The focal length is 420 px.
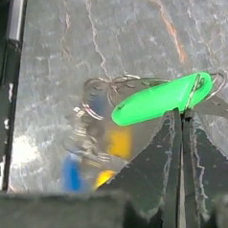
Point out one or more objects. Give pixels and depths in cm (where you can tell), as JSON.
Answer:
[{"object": "blue key", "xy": [72, 172], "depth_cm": 39.6}, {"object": "green key", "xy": [160, 101]}]

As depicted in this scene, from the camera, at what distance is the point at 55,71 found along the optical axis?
42.5 centimetres

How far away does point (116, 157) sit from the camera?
401 millimetres

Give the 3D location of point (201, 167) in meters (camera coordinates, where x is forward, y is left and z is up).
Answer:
(0.092, -0.020, -0.012)

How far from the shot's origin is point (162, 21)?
45.1 cm

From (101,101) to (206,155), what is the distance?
1.049 feet

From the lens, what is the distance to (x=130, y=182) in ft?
0.282

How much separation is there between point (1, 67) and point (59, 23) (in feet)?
0.248

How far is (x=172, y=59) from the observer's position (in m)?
0.438

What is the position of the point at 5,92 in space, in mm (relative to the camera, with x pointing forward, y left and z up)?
(414, 100, 21)

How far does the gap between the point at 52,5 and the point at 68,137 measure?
14.4cm

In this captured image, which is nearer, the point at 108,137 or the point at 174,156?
the point at 174,156

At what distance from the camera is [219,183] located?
0.083 meters

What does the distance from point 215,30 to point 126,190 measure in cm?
40.2

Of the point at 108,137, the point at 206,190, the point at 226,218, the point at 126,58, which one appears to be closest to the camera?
the point at 226,218

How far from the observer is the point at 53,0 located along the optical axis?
1.473ft

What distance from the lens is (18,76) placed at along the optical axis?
1.391 ft

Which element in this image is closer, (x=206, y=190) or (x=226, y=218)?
(x=226, y=218)
